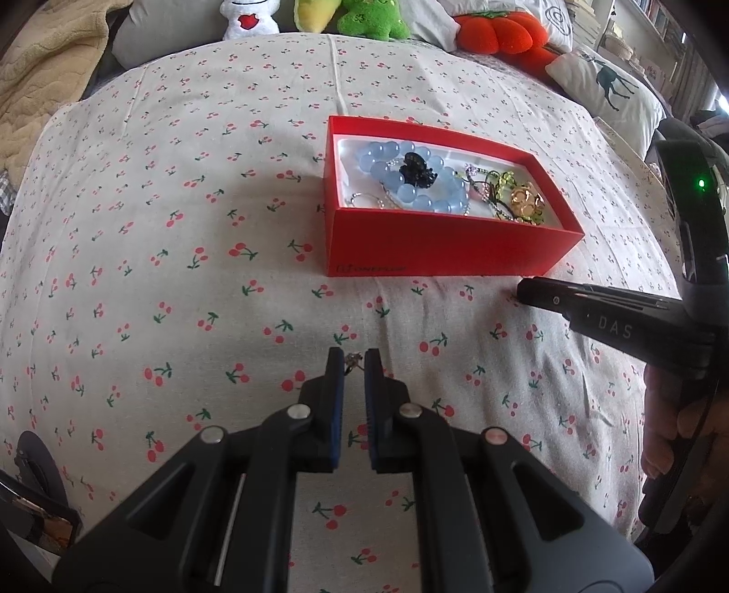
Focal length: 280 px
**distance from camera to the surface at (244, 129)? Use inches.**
8.7 in

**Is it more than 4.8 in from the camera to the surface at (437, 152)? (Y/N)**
Y

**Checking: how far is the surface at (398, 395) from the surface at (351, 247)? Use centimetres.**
8.1 cm

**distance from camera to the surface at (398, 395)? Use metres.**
0.088 m

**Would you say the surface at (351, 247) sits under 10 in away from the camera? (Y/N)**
Y

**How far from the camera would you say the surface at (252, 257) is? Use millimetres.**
159 mm

